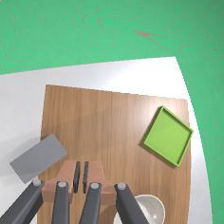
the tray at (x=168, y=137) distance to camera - 44.4 cm
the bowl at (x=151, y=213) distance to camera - 38.6 cm
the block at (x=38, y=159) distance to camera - 30.4 cm
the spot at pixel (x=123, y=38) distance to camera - 130.1 cm
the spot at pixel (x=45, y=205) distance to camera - 32.6 cm
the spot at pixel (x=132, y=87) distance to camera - 44.2 cm
